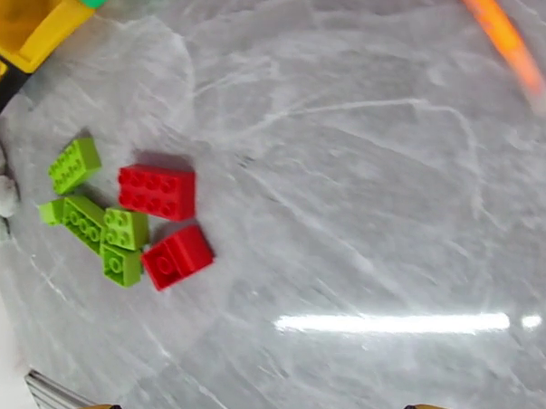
the red lego at (159, 192) est. width: 33 mm
deeper of the small green brick at (76, 163) and the red lego at (159, 192): The small green brick
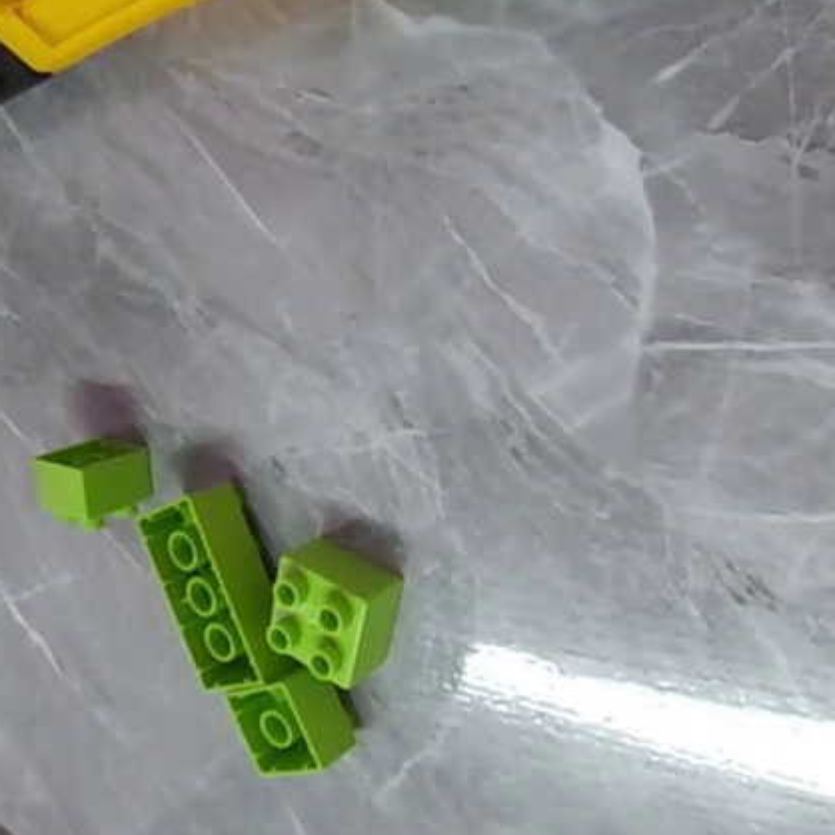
the studs-up brick at (334, 620) est. width: 39 mm
